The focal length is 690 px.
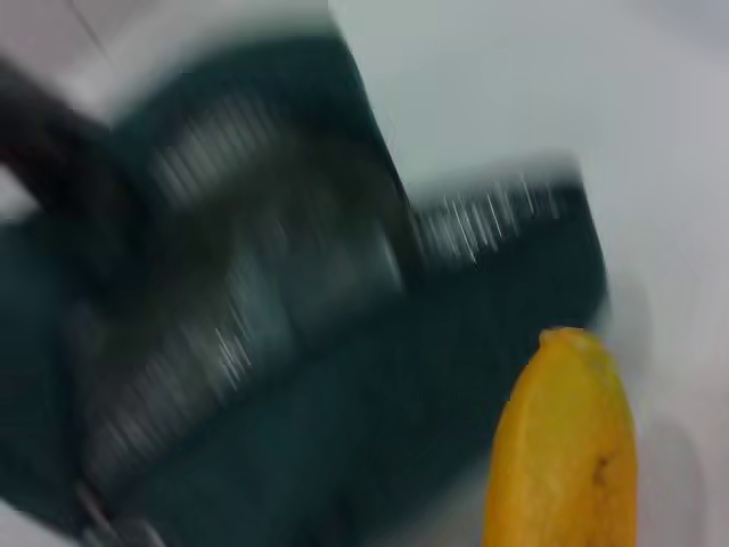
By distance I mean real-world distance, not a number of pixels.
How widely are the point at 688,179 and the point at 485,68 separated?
203mm

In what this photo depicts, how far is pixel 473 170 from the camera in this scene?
531 mm

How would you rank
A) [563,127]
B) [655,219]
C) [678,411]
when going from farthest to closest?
[563,127]
[655,219]
[678,411]

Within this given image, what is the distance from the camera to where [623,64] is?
550 millimetres

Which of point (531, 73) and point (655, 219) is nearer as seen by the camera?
point (655, 219)

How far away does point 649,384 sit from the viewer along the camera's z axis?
392mm

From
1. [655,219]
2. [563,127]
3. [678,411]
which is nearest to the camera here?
[678,411]

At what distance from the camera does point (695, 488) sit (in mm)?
351

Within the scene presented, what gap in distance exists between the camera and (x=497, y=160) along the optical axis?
1.738ft

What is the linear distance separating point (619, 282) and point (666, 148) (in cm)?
11.8

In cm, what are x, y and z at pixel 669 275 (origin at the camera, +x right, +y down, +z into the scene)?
(18.6, -0.1, 43.5)

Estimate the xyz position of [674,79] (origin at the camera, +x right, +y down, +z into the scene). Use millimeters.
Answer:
(229, -150, 526)

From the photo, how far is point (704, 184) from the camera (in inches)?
18.37

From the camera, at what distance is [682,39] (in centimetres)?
50.4

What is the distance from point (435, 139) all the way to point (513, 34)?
5.20 inches

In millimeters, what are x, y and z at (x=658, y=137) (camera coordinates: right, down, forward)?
(206, -100, 499)

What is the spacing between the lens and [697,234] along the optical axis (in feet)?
1.47

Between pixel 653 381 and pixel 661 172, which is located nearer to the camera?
pixel 653 381

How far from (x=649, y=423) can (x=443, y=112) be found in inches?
12.19

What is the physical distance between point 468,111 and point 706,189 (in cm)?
19.5

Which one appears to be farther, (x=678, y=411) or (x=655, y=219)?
(x=655, y=219)

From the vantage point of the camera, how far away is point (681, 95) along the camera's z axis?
515mm

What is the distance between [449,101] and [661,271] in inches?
9.30
